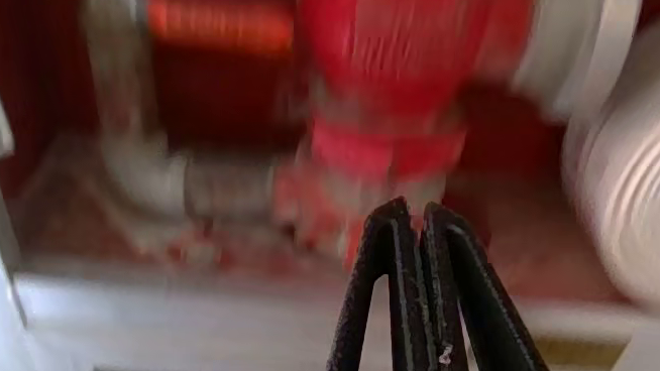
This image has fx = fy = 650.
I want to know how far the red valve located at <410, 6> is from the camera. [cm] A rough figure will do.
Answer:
31
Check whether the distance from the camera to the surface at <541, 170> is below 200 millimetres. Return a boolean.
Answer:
false
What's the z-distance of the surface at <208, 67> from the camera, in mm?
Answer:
461
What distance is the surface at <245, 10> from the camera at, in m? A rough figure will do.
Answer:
0.33
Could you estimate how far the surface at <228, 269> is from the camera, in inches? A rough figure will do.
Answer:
16
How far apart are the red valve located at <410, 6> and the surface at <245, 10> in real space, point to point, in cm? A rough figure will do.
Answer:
8
